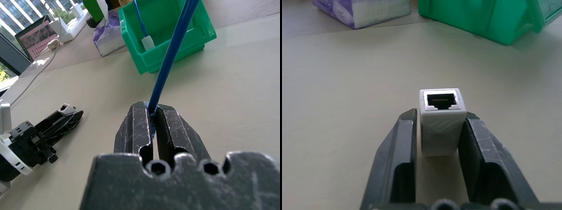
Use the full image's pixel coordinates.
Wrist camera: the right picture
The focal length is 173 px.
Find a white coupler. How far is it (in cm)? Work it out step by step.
Position in the image: (441, 120)
Endpoints: (420, 123), (463, 121)
Span in pixels = sqrt((463 - 420)^2 + (123 - 121)^2) = 43 px
True span ≈ 1.9 cm
Depth = focal length * true span / span in pixels = 173 * 1.9 / 43 = 7.6 cm
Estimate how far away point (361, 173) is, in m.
0.089
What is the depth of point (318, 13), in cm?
25.7
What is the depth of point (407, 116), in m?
0.084
